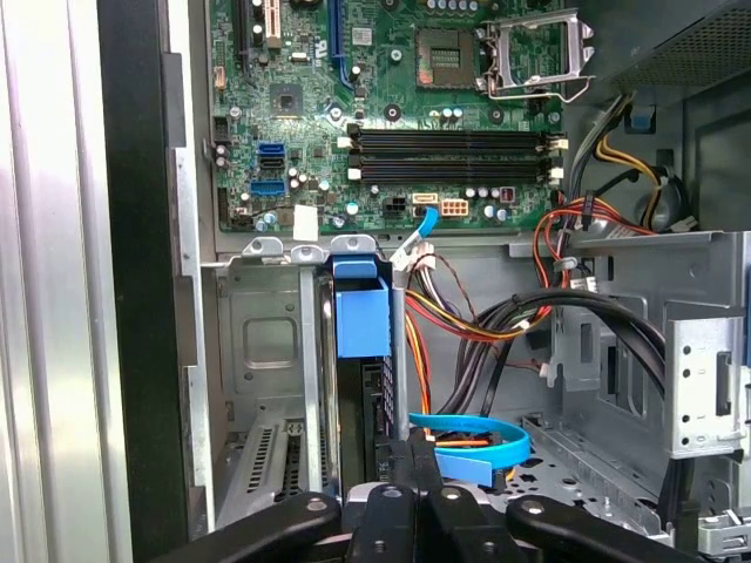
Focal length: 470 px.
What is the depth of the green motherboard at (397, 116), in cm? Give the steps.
True size: about 24.8 cm
Edge pixels: (212, 116), (560, 116)
Size in the image = 560 - 212 = 348 px
Depth = focal length * true size / size in the image = 470 * 24.8 / 348 = 33.5 cm
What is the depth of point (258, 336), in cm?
34.0
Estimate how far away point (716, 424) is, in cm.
20.7
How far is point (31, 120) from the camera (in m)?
0.31
